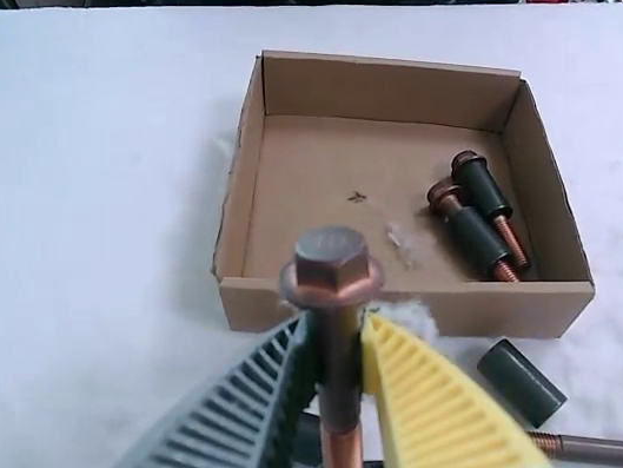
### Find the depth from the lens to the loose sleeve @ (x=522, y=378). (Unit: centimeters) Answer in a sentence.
The loose sleeve @ (x=522, y=378) is at a depth of 22.1 cm.

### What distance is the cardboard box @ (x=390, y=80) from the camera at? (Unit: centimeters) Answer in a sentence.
The z-distance from the camera to the cardboard box @ (x=390, y=80) is 32.2 cm.

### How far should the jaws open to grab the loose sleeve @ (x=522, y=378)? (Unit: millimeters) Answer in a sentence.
The true width of the loose sleeve @ (x=522, y=378) is 19 mm.

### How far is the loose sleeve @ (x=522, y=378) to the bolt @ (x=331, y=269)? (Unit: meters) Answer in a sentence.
The 3D distance between the loose sleeve @ (x=522, y=378) and the bolt @ (x=331, y=269) comes to 0.146 m.

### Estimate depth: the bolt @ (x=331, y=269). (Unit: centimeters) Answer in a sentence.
Along the camera's viewing axis, the bolt @ (x=331, y=269) is 10.8 cm out.

